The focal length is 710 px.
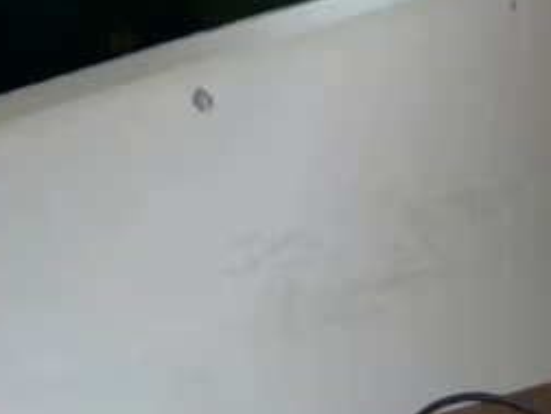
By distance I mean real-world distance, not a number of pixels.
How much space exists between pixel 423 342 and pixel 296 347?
115mm

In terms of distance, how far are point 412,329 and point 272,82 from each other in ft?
0.829

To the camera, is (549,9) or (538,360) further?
(538,360)

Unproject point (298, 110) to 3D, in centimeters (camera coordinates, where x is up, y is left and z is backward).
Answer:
(8.3, -2.0, -61.2)

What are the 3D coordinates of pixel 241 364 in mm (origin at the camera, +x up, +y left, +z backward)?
(-142, 30, -643)

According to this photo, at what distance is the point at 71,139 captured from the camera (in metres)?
0.614

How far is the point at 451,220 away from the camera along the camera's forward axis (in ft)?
2.048

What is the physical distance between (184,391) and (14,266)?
0.188 m

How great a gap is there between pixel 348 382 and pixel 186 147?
25.6cm

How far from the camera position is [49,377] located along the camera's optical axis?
0.642m

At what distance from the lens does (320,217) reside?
62.4 cm

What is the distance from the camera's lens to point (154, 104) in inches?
24.04

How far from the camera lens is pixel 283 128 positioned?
2.013 ft

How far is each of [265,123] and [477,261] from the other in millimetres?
224

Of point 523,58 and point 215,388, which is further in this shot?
point 215,388

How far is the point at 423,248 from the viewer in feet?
2.061

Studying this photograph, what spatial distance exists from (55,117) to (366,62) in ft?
0.888

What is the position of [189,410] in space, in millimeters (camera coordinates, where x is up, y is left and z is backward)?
(-185, 78, -648)

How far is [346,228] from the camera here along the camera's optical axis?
62.6 centimetres

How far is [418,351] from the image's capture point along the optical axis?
0.642 m
